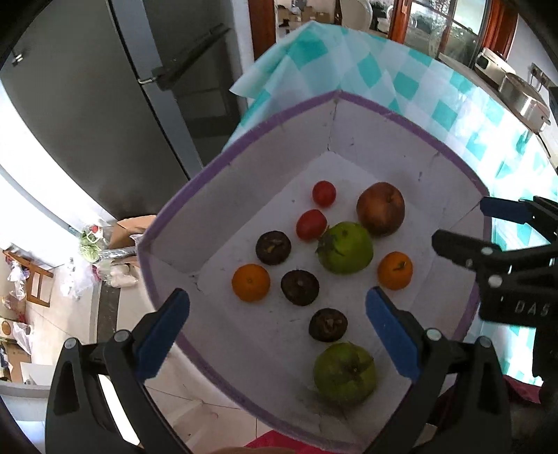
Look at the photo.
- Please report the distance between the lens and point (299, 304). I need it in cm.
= 21.6
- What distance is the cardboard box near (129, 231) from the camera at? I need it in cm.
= 85.6
